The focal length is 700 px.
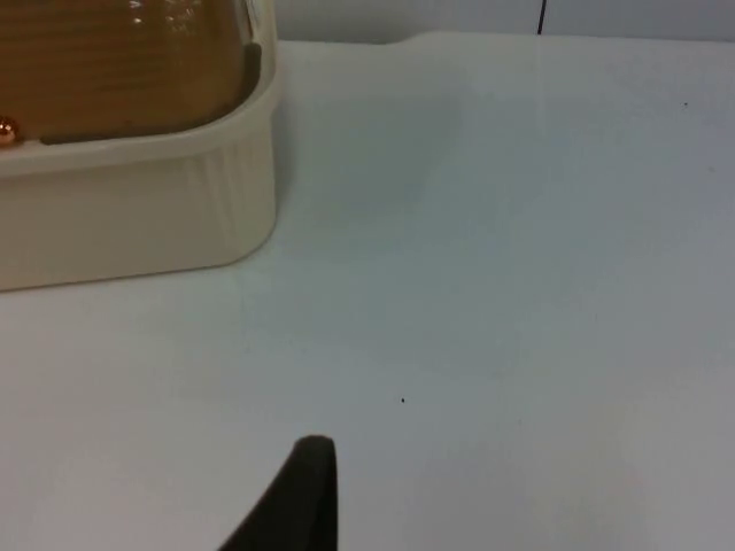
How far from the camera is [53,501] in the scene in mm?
409

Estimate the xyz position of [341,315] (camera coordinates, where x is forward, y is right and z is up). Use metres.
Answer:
(0.496, -0.017, -0.014)

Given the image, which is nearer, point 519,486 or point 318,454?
point 318,454

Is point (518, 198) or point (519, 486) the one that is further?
point (518, 198)

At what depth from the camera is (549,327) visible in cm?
48.4

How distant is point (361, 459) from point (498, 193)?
0.267 metres

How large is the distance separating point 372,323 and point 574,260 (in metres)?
0.163

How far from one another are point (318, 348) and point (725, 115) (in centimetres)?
44.3

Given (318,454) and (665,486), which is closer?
(318,454)

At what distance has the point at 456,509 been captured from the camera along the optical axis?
1.313 ft

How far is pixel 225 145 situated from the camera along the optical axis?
1.440ft

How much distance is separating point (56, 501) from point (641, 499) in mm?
336

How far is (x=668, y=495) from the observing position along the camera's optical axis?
0.403 m

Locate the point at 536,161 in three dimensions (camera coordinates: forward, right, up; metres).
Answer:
(0.606, 0.147, 0.116)

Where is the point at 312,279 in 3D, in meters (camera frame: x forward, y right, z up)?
(0.519, -0.040, 0.012)

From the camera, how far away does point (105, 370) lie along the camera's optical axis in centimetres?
46.9

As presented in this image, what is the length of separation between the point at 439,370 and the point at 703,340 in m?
0.179

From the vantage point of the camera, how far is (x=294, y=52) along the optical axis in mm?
733

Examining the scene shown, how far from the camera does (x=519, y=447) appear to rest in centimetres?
42.5

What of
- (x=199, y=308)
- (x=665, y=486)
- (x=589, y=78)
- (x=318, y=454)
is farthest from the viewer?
(x=589, y=78)

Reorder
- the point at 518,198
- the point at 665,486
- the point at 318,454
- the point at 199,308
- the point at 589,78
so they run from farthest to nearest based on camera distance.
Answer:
the point at 589,78 → the point at 518,198 → the point at 199,308 → the point at 665,486 → the point at 318,454

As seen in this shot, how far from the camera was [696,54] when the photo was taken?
2.332ft

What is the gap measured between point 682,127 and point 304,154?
33.8 cm
